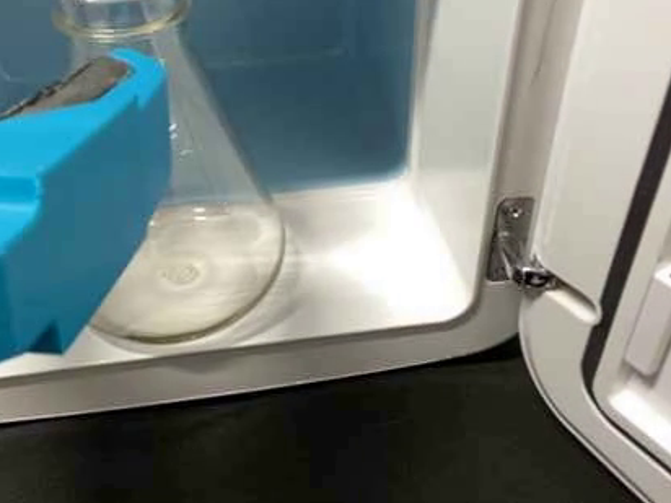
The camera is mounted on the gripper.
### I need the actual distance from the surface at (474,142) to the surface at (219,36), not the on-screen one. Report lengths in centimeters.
It's about 21.0 centimeters.

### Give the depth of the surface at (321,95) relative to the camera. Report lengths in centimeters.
The surface at (321,95) sits about 37.0 centimeters away.

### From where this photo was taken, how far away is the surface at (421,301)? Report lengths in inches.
10.2 inches from the camera.

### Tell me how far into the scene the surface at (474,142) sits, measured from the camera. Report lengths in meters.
Estimated at 0.225 meters.

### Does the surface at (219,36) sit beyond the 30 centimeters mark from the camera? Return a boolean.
True

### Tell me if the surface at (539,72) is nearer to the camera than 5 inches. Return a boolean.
False

